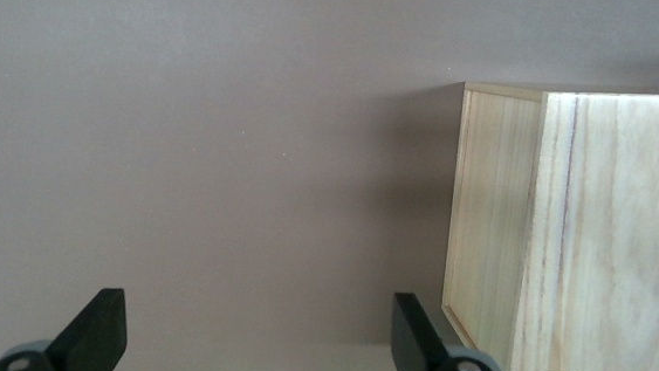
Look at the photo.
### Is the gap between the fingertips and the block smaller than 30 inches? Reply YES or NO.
YES

